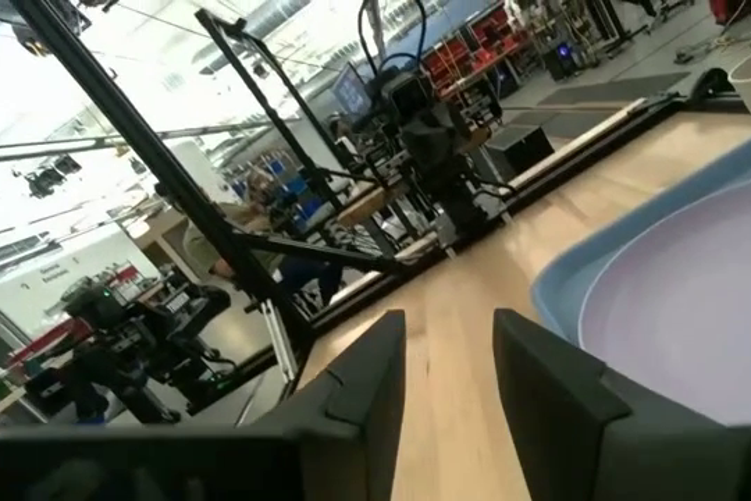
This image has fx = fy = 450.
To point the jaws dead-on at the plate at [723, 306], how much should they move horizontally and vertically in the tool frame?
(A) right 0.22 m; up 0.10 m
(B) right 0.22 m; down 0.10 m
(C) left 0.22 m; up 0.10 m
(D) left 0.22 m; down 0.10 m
B

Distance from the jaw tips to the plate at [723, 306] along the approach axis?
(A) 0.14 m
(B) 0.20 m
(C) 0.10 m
B

